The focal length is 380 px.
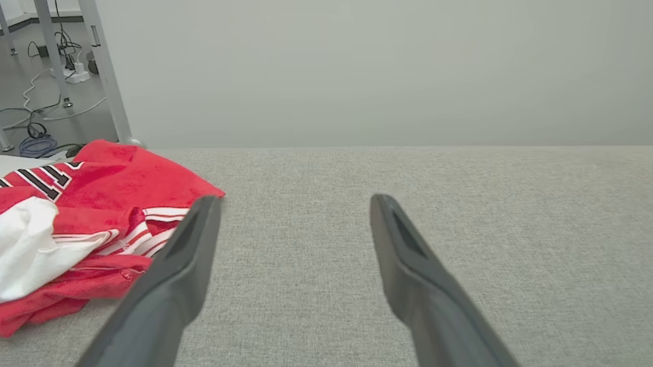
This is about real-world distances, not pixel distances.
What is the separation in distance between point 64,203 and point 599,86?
81.6cm

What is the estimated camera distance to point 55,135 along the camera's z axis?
4.069 ft

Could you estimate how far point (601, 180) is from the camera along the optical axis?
0.420m

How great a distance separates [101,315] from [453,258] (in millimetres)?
264

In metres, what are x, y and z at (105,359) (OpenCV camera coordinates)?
(-0.036, 0.029, 0.058)

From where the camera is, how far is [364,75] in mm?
655

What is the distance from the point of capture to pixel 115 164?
34.9 centimetres

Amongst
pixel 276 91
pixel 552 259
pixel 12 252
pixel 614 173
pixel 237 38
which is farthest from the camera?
pixel 276 91

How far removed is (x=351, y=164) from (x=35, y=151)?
3.904 ft

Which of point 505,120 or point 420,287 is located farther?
point 505,120

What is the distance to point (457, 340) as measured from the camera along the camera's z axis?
0.221ft

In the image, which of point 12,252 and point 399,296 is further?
point 12,252

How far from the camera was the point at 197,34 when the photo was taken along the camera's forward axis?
601mm

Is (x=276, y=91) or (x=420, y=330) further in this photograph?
(x=276, y=91)

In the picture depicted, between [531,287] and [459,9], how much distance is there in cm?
46.9

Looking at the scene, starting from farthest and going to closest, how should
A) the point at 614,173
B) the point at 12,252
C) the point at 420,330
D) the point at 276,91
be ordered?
1. the point at 276,91
2. the point at 614,173
3. the point at 12,252
4. the point at 420,330

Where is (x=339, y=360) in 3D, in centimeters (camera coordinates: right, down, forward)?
(0.8, 10.9, 23.6)

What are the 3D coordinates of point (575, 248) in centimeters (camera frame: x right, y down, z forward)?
(19.7, 5.2, 32.4)

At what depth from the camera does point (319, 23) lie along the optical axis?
0.603 meters

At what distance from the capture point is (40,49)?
1.999 metres

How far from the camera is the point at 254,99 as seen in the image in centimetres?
67.1

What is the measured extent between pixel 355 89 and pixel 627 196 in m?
0.405

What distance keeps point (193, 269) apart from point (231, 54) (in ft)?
1.999
